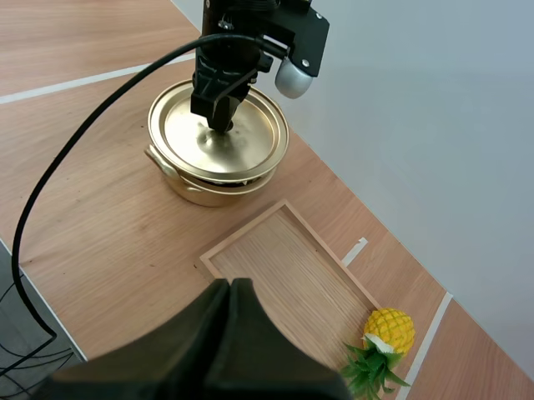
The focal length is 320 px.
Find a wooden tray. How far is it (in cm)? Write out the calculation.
Position in the image: (310, 296)
Opposite edges: (238, 230), (343, 345)
Size in the image = sqrt((343 - 238)^2 + (345 - 230)^2) = 156 px
Physical size: about 19.7 cm
Distance from the camera = focal length * physical size / size in the image = 320 * 19.7 / 156 = 40.4 cm
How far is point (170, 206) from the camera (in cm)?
41.8
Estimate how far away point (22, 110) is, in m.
0.403
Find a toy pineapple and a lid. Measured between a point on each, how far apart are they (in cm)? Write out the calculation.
Toy pineapple: at (388, 329), depth: about 37.7 cm
Lid: at (239, 154), depth: about 39.9 cm
Offset across the image: about 27.3 cm
Depth offset = 39.9 - 37.7 = 2.2 cm
Total distance = sqrt(offset across the image^2 + depth offset^2) = sqrt(27.3^2 + 2.2^2) = 27.4 cm
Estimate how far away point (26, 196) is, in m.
0.353
